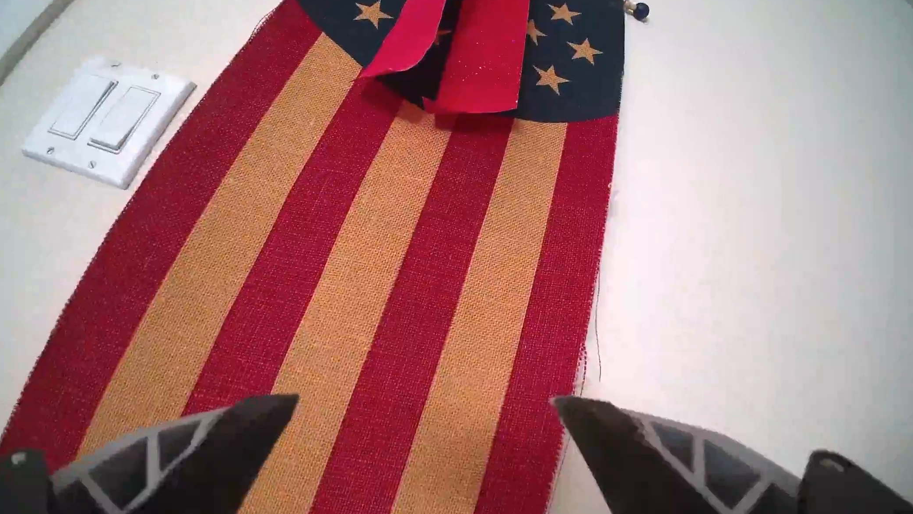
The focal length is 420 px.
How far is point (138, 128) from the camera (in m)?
0.308
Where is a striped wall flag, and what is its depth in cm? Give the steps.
Pixel: (335, 245)
Opposite edges: (103, 242), (572, 386)
Size in the image = √((572 − 103)² + (386 − 242)²) = 491 px
Real size ≈ 33.3 cm
Depth = focal length × real size ÷ size in the image = 420 × 33.3 ÷ 491 = 28.5 cm
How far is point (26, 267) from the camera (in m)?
0.262
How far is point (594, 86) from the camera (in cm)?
39.9
